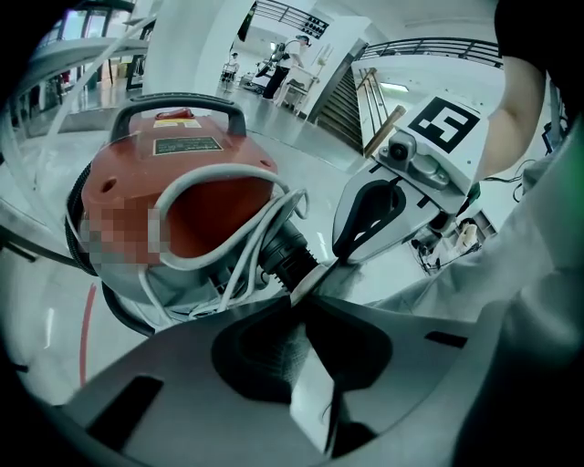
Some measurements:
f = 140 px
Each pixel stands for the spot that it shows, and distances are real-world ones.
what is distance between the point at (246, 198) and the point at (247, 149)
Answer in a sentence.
The direct distance between the point at (246, 198) and the point at (247, 149) works out to 68 mm.
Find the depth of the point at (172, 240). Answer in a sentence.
The distance between the lens and the point at (172, 240) is 80 mm.
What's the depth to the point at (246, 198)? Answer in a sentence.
The range from the camera to the point at (246, 198) is 110 mm.
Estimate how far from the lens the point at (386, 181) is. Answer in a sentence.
The range from the camera to the point at (386, 181) is 120 mm.
